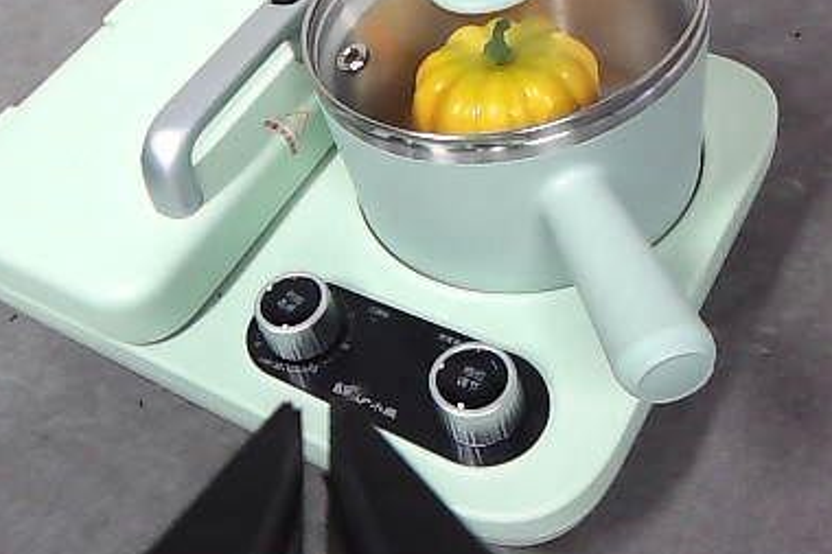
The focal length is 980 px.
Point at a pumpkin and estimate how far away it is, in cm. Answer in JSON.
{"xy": [504, 75], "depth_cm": 42.0}
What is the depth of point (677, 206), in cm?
40.4
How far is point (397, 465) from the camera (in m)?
0.10
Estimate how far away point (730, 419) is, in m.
0.40
